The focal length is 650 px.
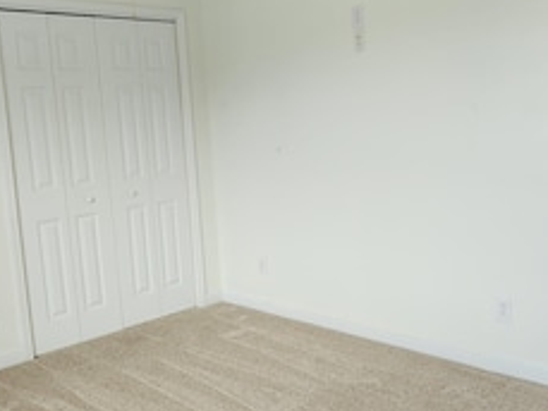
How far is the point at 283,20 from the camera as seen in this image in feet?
12.7

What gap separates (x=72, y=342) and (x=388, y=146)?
7.21 feet

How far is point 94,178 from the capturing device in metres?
3.95

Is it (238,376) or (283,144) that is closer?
(238,376)

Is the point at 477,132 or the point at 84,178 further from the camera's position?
the point at 84,178

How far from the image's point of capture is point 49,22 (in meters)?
3.69

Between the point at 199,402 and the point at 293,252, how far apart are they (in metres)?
1.33

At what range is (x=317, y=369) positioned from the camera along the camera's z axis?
3.31 metres

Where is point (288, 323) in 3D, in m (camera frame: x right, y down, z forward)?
(0.09, 0.75, 4.05)

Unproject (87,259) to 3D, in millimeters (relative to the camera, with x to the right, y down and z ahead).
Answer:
(-1143, 331, 3958)

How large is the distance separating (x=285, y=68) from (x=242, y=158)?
72 cm

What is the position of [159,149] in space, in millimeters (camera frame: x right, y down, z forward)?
(-757, -370, 4265)

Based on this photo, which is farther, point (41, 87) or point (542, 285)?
point (41, 87)

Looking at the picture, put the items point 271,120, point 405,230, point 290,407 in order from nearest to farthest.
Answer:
point 290,407 < point 405,230 < point 271,120

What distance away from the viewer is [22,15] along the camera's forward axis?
3.59 metres

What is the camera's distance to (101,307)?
4035 millimetres

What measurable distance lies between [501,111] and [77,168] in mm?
2406

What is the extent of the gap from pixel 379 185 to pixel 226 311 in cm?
150

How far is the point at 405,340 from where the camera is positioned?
3.52m

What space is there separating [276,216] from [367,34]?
1.32 meters

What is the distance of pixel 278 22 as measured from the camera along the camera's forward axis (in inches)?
154

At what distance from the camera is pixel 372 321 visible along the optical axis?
12.1ft

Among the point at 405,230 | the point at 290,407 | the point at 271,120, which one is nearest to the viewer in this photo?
the point at 290,407
